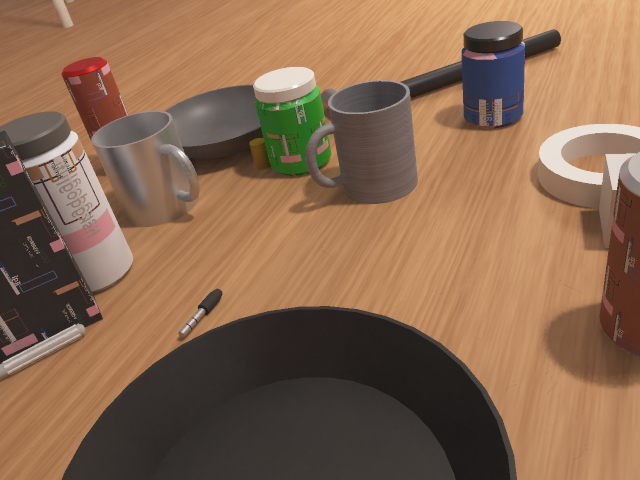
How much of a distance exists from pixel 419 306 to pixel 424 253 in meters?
0.065

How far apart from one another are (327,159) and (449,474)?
39.5 cm

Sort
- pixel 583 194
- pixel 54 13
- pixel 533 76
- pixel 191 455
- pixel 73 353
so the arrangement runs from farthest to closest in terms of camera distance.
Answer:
pixel 54 13 > pixel 533 76 > pixel 583 194 > pixel 73 353 > pixel 191 455

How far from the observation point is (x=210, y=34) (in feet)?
3.942

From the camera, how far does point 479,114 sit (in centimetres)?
64.2

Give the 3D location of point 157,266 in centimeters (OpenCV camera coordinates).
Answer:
(-15.4, 2.5, 54.8)

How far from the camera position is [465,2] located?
3.487 feet

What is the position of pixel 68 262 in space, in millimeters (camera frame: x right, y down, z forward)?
(-199, 18, 460)

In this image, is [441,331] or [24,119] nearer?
[441,331]

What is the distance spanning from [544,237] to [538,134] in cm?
18.6

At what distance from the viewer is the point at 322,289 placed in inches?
18.82

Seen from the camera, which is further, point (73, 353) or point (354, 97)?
point (354, 97)

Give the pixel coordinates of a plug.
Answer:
(202, 311)

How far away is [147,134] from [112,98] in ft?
0.286

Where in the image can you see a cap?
[260,154]

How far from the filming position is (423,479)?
0.324 meters

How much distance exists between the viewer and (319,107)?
24.14 inches

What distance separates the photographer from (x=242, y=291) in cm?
49.5

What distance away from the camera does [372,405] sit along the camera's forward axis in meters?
0.370
